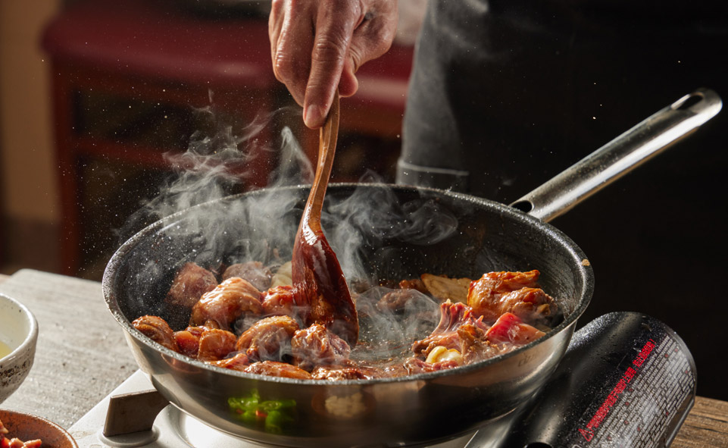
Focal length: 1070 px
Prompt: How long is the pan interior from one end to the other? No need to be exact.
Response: 11 inches

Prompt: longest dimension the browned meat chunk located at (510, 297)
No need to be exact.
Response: 2 inches

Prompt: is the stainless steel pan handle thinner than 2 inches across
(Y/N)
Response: Y

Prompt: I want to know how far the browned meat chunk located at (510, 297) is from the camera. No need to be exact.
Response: 23 inches

